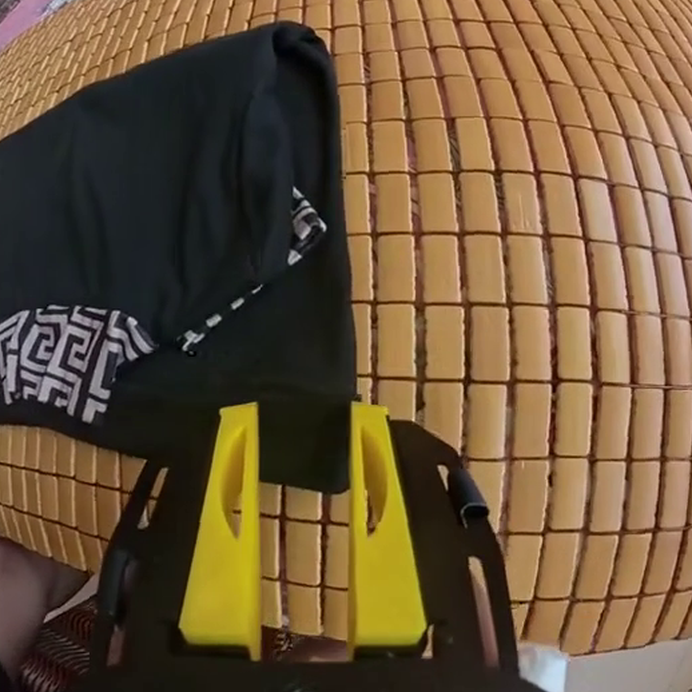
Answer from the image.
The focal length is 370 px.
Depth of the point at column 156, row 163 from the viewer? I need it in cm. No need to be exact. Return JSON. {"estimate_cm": 22}
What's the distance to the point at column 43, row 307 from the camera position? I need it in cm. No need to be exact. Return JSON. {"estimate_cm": 22}
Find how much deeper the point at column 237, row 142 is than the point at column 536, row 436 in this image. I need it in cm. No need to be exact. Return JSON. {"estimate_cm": 4}
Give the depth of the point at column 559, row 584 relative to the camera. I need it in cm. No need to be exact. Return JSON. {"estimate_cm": 16}
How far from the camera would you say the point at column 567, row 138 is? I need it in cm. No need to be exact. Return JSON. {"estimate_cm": 19}
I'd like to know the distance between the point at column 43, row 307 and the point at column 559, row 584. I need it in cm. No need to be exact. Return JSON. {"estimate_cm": 38}
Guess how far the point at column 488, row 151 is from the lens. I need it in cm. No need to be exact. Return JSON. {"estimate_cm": 20}
